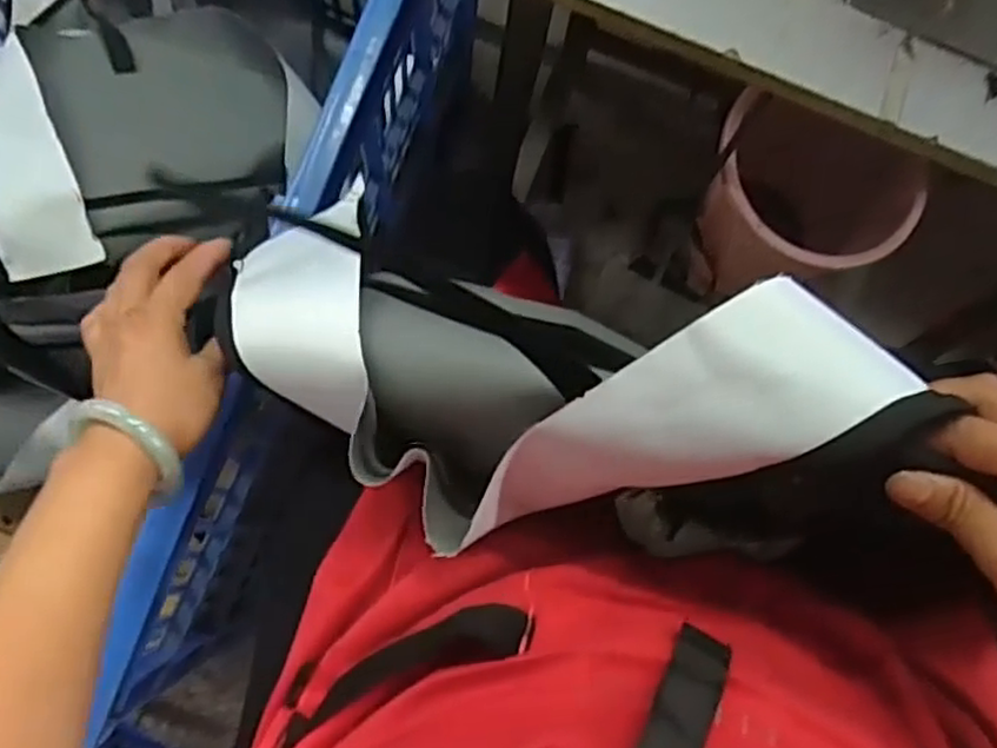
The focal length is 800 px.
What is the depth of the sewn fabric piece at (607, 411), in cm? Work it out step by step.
Edges: (228, 313), (948, 472)
Real span ≈ 35.2 cm
Apparent span = √((948 − 228)² + (472 − 313)²) = 737 px
Distance from the camera = focal length × real span ÷ apparent span = 800 × 35.2 ÷ 737 = 38.2 cm
